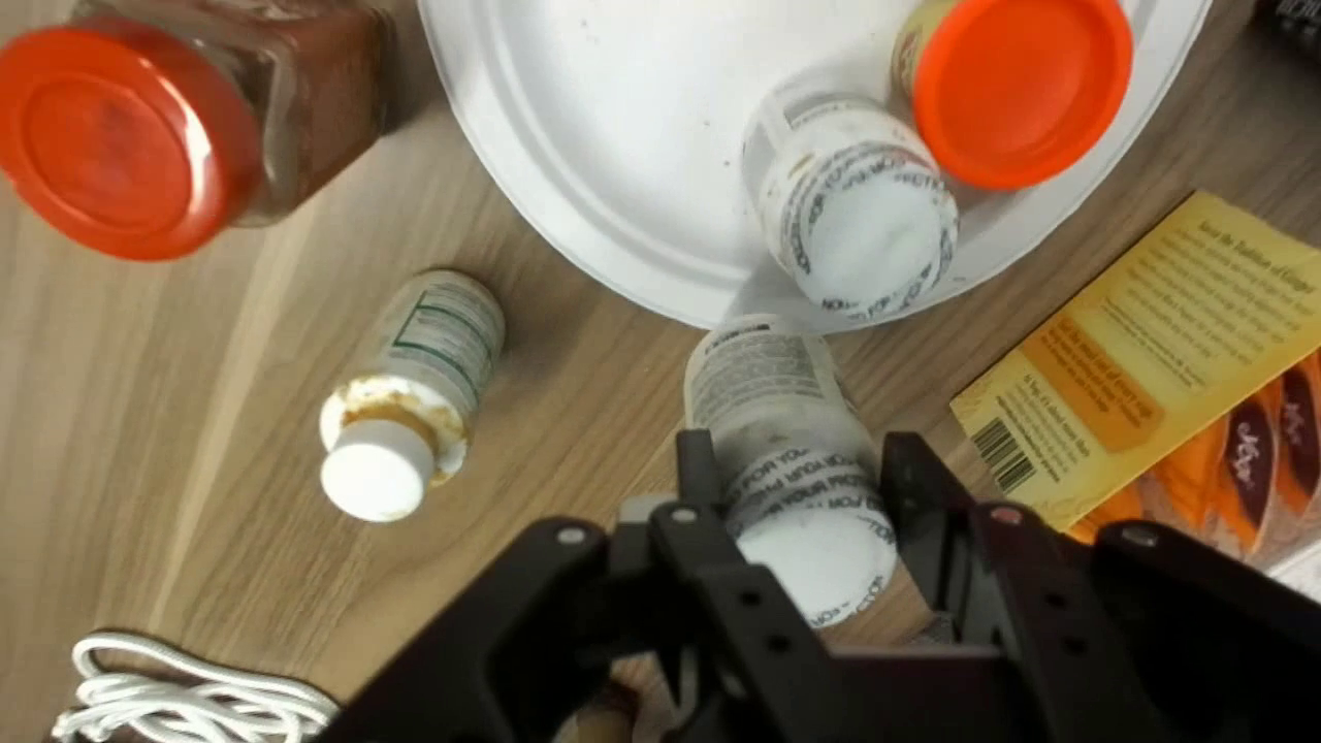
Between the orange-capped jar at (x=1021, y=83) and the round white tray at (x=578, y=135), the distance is 13 cm.
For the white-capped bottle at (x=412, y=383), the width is 3 cm.
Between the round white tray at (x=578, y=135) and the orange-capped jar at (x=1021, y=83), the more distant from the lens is the round white tray.
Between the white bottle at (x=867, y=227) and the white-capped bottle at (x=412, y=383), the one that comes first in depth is the white bottle.
